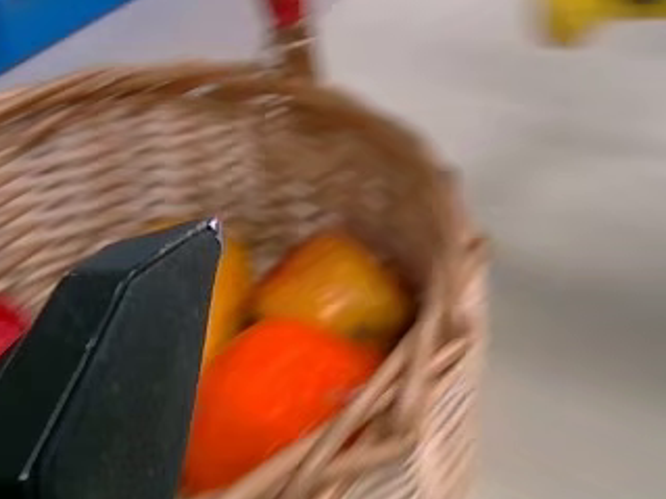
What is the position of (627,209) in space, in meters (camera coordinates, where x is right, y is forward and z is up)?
(0.132, 0.359, 0.018)

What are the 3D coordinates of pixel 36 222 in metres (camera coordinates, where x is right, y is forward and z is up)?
(-0.106, 0.311, 0.010)

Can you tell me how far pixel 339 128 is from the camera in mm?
274

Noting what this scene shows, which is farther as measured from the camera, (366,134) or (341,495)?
(366,134)

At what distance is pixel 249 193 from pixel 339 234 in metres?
0.043

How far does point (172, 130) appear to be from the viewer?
30.5 centimetres

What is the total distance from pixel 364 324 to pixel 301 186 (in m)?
0.062

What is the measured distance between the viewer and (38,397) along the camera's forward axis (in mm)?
67

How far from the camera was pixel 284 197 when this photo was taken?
304mm

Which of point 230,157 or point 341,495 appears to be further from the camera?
point 230,157

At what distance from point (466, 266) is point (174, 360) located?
12.4 centimetres

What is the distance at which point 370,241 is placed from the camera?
0.921 ft

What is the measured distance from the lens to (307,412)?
21.4cm

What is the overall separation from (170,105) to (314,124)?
5.5 cm

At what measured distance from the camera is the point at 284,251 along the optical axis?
1.031 ft

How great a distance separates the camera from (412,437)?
0.582 feet

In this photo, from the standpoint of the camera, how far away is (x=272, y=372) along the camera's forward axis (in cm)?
22.1

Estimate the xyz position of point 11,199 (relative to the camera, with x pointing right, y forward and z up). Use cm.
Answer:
(-11.2, 30.2, 1.8)

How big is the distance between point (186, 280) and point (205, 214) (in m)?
0.233

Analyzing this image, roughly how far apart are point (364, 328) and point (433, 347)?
0.079 meters
